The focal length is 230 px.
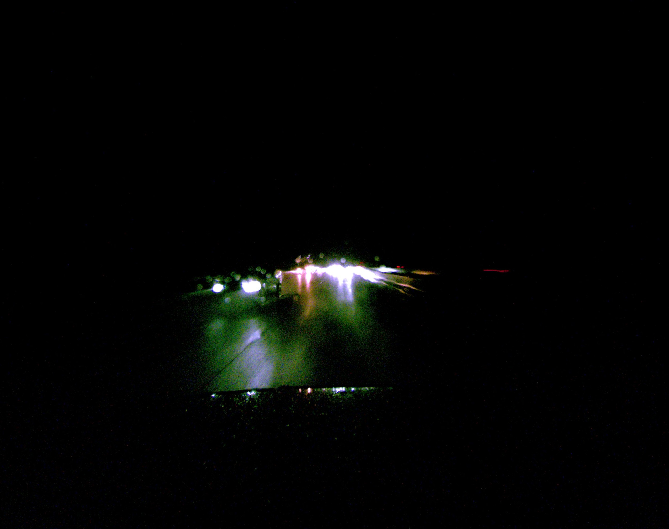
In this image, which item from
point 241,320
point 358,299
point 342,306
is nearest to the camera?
point 241,320

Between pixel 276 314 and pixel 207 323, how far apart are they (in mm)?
2111

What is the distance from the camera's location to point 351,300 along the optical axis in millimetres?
10640

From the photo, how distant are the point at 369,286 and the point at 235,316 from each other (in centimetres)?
1056

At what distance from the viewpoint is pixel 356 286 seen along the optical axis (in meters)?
17.6

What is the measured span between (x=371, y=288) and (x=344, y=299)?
15.5ft

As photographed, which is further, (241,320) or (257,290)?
(257,290)

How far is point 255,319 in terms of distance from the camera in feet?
24.9

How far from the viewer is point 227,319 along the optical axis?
7968mm

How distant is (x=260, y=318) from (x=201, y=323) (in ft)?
5.71

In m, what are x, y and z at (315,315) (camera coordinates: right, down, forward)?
(-0.68, 1.60, 7.80)

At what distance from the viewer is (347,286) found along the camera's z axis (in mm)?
17496

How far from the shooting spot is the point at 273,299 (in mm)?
11823

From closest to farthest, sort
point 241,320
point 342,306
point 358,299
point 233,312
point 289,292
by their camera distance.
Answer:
point 241,320
point 233,312
point 342,306
point 358,299
point 289,292

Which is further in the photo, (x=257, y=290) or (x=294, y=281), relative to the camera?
(x=294, y=281)

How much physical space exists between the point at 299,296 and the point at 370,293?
399 cm

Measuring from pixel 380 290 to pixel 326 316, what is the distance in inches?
301

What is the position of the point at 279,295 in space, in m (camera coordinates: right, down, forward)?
(-2.79, 1.40, 11.53)

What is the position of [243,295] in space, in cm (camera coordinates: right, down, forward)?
(-340, 104, 868)

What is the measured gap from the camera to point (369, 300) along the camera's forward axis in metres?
10.6

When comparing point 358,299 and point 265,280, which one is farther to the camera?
point 358,299

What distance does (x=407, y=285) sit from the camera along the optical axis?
11514 millimetres

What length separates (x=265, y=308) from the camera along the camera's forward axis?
9.37 metres
